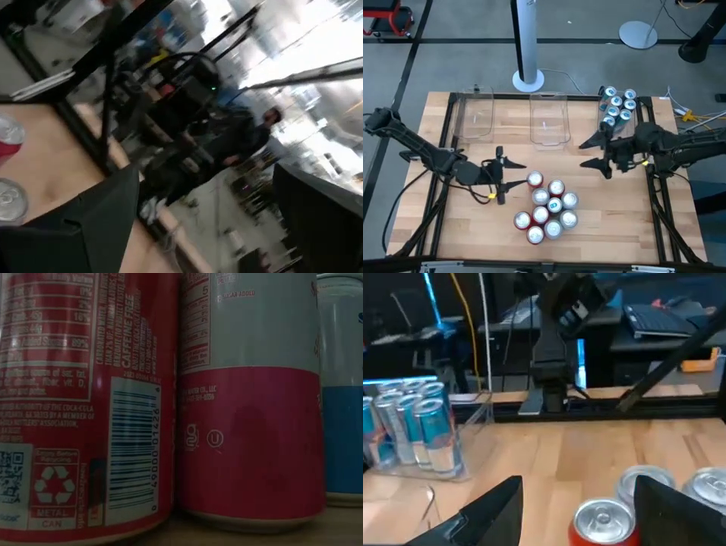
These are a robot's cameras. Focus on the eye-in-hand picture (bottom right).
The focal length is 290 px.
In the wrist camera frame, the gripper points at the red can near <602, 533> by going down.
